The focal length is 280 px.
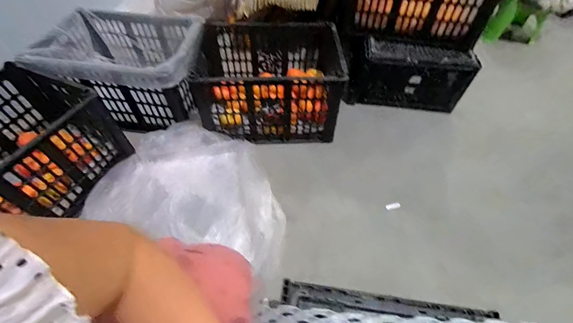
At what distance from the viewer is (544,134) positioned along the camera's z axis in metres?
1.078

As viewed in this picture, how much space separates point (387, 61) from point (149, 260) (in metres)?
0.932

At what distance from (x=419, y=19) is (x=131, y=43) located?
41.44 inches

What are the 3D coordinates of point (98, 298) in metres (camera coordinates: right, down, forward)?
(-0.187, 0.136, 0.274)

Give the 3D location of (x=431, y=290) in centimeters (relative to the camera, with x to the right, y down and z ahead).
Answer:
(35.6, 31.7, 68.0)

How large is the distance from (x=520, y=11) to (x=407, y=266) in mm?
1384

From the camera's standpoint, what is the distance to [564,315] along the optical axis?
0.714 metres

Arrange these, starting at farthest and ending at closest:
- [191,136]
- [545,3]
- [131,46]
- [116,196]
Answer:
[545,3]
[131,46]
[191,136]
[116,196]

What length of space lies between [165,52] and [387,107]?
0.888 metres

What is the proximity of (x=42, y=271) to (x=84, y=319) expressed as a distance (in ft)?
0.169

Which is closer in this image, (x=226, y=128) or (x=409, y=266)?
(x=409, y=266)

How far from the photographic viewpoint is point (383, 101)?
1.112 metres

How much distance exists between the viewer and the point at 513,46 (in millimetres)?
1371

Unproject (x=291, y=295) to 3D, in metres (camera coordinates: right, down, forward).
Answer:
(0.009, 0.248, 0.513)

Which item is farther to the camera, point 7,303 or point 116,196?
point 116,196

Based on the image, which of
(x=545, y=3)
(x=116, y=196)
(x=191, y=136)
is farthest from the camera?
(x=545, y=3)

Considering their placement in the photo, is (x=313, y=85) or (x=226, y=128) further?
(x=226, y=128)

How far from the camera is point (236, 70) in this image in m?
1.096

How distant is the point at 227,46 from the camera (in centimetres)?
101.9

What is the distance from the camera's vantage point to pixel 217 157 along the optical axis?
0.931 meters

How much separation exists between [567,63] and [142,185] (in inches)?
74.50

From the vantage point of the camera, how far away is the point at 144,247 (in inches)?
12.02

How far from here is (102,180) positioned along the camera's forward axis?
2.671 ft
